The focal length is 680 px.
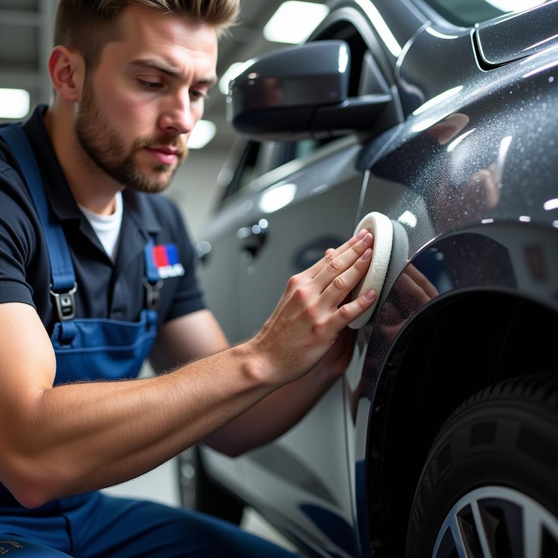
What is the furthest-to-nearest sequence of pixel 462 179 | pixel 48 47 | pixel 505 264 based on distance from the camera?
1. pixel 48 47
2. pixel 462 179
3. pixel 505 264

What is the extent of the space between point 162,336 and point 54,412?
25.5 inches

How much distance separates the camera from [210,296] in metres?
2.06

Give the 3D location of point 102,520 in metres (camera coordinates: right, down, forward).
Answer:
(-0.31, 0.42, 1.20)

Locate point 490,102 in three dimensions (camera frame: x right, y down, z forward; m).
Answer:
(0.22, -0.18, 0.72)

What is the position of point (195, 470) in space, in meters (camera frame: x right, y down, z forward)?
(-0.27, 0.62, 2.20)

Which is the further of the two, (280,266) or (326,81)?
(280,266)

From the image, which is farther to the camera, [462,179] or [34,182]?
[34,182]

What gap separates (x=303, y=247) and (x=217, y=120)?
8.08m

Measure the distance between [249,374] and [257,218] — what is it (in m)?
0.72

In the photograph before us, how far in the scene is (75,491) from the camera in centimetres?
87

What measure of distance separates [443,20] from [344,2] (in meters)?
0.35

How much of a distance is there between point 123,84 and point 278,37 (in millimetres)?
5106

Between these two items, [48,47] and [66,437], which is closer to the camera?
[66,437]

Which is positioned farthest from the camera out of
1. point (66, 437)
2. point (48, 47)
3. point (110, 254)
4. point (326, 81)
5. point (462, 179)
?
point (48, 47)

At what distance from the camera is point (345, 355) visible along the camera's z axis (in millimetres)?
994

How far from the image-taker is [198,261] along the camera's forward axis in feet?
7.41

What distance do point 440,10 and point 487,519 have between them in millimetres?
798

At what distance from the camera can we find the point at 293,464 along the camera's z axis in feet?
4.29

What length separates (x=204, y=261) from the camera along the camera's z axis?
216 cm

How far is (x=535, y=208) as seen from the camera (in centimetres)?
56

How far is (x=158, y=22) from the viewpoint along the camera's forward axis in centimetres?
114

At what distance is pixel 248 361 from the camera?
35.5 inches
